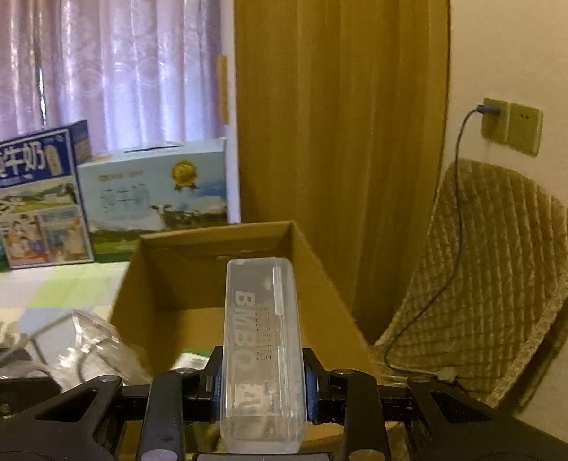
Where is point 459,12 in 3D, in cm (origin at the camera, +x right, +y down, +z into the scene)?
(42.0, -52.9, 64.7)

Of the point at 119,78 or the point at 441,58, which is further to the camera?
the point at 119,78

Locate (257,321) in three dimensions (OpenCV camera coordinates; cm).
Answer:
(-0.9, 3.2, 12.1)

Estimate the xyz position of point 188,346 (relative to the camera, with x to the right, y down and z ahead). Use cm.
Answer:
(-12.5, 15.2, 43.9)

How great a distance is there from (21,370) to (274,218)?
2.299 feet

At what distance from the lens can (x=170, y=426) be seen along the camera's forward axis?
0.206ft

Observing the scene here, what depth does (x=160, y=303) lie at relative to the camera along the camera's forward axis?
0.494m

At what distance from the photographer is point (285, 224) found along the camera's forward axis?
483 mm

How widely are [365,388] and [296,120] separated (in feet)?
2.319

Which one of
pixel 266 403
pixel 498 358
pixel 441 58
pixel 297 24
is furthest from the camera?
pixel 441 58

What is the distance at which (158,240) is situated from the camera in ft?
1.492

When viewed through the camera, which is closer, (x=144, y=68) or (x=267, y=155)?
(x=267, y=155)

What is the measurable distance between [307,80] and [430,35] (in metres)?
0.335

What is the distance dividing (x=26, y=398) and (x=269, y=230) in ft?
1.269

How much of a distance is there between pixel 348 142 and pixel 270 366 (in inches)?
28.65

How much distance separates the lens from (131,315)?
355 millimetres

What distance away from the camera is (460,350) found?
63.9 centimetres

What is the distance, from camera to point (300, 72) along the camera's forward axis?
0.695 metres

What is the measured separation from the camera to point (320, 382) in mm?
95

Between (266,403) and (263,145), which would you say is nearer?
(266,403)

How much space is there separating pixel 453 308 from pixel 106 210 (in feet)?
2.387

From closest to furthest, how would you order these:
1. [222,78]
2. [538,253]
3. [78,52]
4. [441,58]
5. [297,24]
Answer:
1. [538,253]
2. [297,24]
3. [441,58]
4. [222,78]
5. [78,52]

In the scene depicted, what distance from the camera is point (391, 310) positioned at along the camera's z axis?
1013 mm
